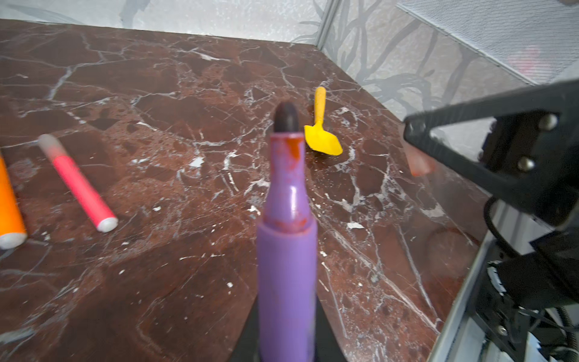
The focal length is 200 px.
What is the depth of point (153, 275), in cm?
19.1
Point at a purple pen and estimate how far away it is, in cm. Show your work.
Location: (288, 224)
Edge pixels: (257, 232), (316, 232)
Apparent size = 316 - 257 = 59 px
Physical size ≈ 1.4 cm
Depth = focal length * physical size / apparent size = 200 * 1.4 / 59 = 4.7 cm
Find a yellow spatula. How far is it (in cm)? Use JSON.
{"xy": [322, 141], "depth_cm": 39.2}
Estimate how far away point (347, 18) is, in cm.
69.3
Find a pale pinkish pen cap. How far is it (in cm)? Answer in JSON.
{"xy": [49, 144], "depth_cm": 22.0}
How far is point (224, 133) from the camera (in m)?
0.331
